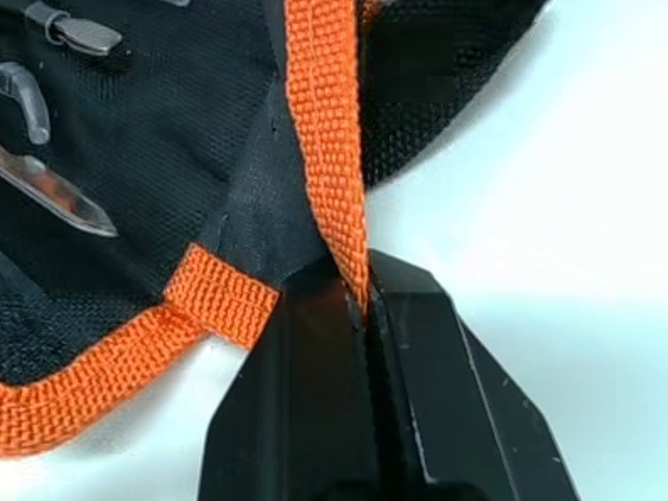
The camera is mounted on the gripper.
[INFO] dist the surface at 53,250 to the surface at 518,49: 8.3 cm.
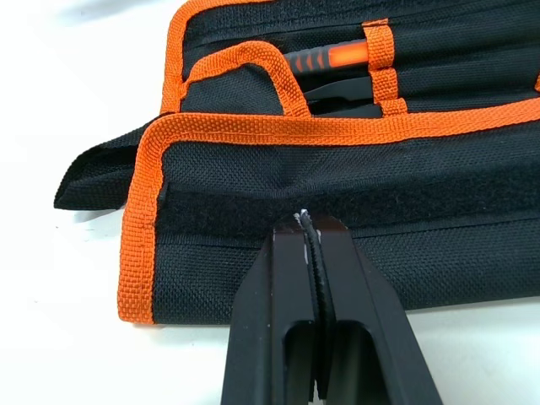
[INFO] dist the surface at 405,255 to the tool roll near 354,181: 2.7 cm.
